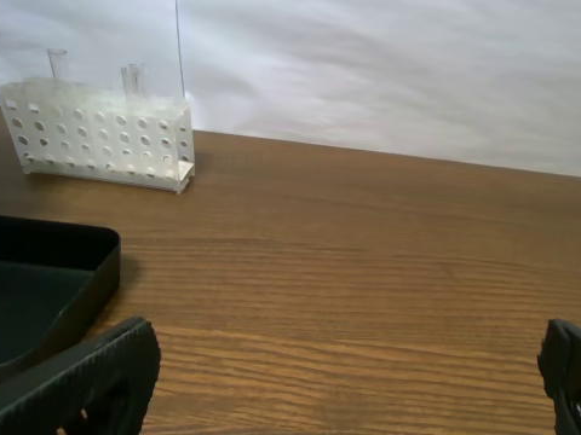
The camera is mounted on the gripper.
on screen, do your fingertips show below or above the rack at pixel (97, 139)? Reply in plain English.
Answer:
In the image, the fingertips are below the rack at pixel (97, 139).
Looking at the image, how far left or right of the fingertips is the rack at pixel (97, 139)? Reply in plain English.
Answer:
The lateral move that lines the hand up with the rack at pixel (97, 139) is 27.3 centimeters left.
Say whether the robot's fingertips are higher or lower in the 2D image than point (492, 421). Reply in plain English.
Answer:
In the 2D image, the robot's fingertips appear higher than point (492, 421).
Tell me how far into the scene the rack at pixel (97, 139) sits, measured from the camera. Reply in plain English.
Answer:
Looking through the camera, the rack at pixel (97, 139) is about 42.0 centimeters away.
